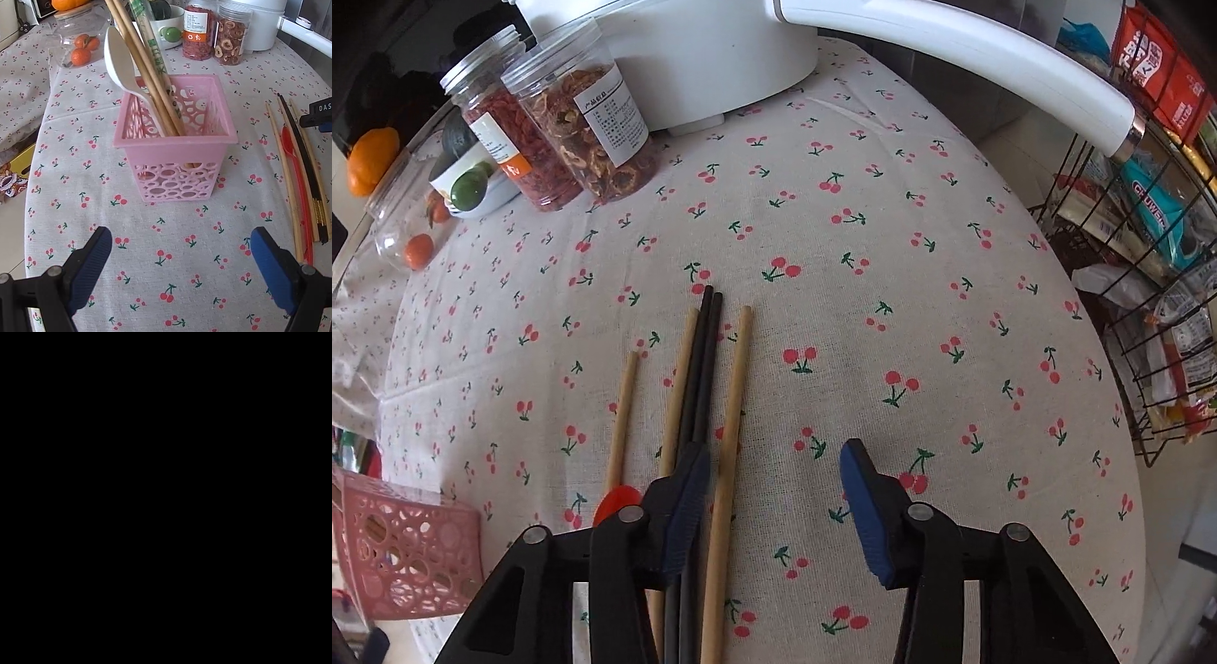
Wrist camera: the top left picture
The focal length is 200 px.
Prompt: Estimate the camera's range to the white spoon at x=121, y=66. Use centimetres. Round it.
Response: Approximately 13 cm.

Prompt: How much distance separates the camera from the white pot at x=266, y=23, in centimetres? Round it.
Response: Looks like 29 cm.

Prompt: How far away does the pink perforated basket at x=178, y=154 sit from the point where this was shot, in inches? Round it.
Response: Its depth is about 5 in.

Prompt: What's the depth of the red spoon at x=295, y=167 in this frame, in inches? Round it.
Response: Depth: 8 in.

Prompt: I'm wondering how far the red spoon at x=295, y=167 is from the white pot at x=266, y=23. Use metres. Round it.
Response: It's about 0.30 m.

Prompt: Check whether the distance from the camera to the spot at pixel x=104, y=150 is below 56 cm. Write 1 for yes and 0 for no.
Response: 1

